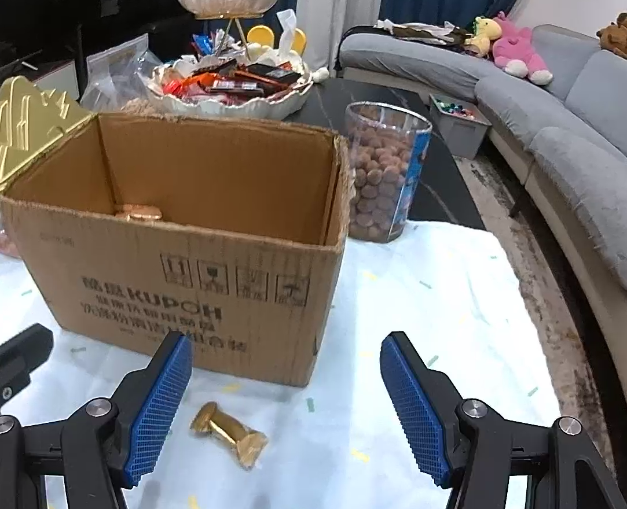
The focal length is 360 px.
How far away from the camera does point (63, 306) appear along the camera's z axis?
23.7cm

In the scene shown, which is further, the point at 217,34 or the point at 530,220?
the point at 530,220

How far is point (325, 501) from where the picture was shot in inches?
8.06

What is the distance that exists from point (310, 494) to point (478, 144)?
1.721 meters

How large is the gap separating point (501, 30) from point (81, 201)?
263.7 cm

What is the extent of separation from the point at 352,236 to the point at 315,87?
2.040 feet

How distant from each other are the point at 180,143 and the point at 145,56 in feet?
1.483

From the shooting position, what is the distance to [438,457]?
0.235 ft

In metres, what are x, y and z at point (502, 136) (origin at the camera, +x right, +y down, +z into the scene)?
(0.835, -0.502, 1.341)

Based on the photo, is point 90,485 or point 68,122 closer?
point 90,485

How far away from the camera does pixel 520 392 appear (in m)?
0.276

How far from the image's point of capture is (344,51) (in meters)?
1.688

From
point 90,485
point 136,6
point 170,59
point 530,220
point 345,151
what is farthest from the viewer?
point 170,59

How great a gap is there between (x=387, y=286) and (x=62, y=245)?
29.9 centimetres

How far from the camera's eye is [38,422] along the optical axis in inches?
7.87

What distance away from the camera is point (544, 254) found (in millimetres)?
1121

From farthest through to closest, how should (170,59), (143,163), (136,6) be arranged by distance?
(170,59), (136,6), (143,163)

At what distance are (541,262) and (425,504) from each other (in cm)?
114.8

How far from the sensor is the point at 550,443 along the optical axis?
0.224 feet

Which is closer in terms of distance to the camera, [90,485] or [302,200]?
[90,485]

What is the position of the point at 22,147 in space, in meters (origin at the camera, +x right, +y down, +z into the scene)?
(-0.324, -0.117, 0.287)

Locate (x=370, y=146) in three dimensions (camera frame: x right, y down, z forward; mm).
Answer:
(59, -110, 353)

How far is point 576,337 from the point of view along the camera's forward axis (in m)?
0.841
